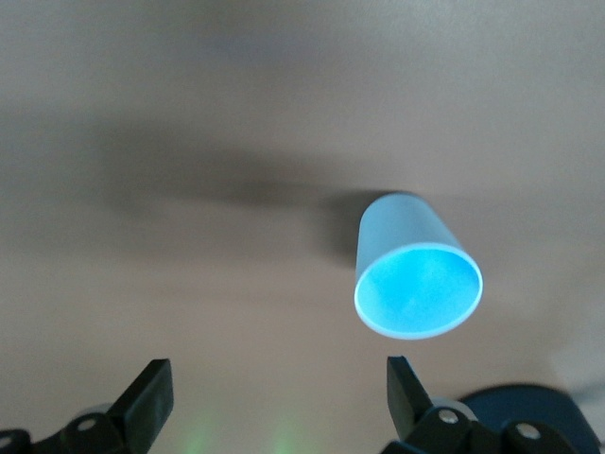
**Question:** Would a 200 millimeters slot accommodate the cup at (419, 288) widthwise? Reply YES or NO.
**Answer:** YES

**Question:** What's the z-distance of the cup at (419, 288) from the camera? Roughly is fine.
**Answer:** 27 centimeters from the camera.

